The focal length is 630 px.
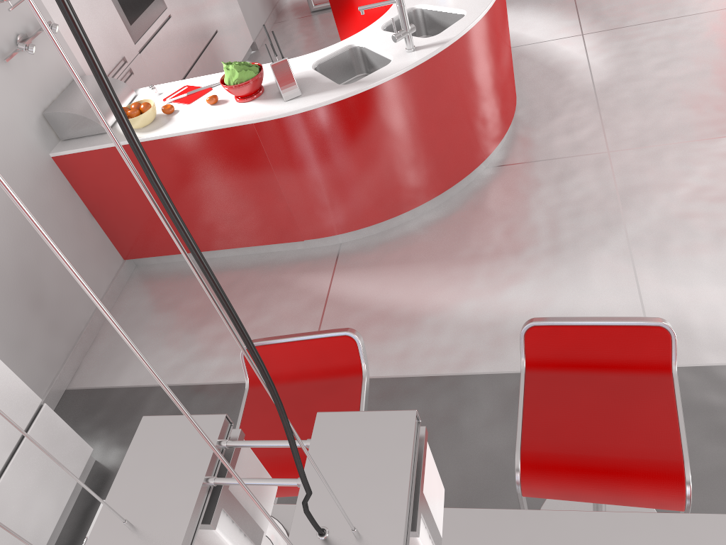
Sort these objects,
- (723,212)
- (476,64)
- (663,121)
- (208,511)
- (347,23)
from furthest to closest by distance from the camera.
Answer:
(347,23)
(663,121)
(476,64)
(723,212)
(208,511)

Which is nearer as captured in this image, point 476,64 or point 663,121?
point 476,64

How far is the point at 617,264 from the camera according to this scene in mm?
2943

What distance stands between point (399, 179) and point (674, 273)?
1.40m

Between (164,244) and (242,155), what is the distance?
90 centimetres

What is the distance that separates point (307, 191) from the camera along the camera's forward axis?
330 centimetres

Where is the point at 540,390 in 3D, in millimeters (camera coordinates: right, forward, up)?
(484, 1713, -322)

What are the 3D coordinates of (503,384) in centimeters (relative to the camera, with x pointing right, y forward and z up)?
(59, 263, -47)

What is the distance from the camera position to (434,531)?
613mm

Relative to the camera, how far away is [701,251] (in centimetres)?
287

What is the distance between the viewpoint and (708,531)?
1119mm

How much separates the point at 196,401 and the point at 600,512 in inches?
87.5

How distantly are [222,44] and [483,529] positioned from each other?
504cm

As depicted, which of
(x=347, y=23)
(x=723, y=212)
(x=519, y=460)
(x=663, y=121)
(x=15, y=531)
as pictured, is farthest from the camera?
(x=347, y=23)

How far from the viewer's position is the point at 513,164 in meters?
3.70

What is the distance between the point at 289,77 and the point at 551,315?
1667 mm

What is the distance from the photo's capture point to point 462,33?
3.12m

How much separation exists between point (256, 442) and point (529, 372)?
1283 mm

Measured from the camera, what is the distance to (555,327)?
1.72 meters

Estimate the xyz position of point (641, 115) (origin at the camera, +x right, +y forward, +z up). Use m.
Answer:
(1.64, 3.72, 0.93)

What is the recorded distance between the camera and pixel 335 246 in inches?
141

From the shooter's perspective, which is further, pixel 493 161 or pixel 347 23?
pixel 347 23
